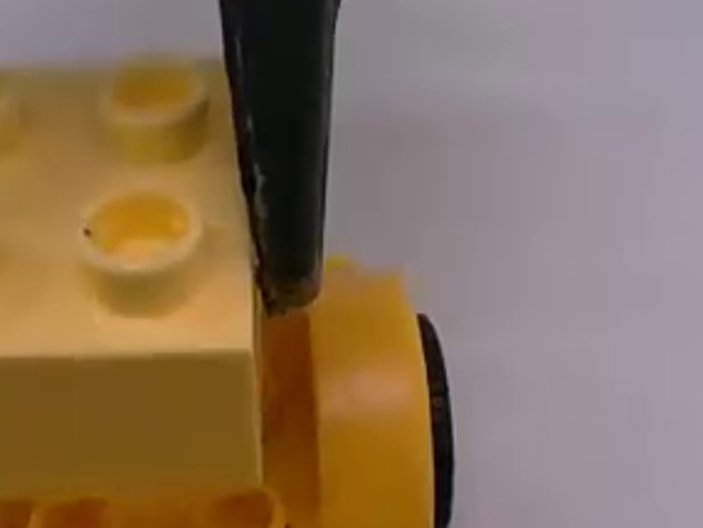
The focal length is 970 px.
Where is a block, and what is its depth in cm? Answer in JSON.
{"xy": [33, 324], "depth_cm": 6.9}
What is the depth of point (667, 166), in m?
0.165
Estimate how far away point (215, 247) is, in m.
0.074
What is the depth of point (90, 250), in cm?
7.0
